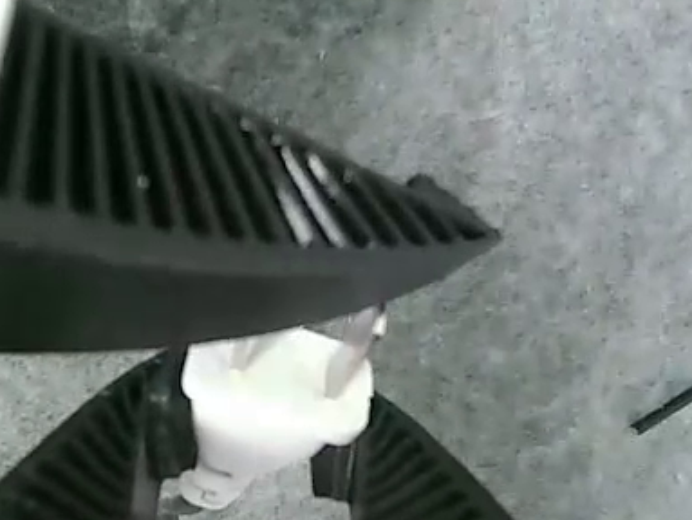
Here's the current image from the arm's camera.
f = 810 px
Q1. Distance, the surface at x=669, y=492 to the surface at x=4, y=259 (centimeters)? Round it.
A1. 25

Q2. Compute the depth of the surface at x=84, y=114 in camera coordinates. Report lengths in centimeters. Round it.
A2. 6

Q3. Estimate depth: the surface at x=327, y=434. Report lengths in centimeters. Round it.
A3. 11

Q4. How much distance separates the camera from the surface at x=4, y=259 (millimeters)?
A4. 55

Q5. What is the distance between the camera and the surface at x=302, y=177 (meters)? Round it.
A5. 0.08

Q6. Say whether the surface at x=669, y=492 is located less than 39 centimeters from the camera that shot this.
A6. Yes.

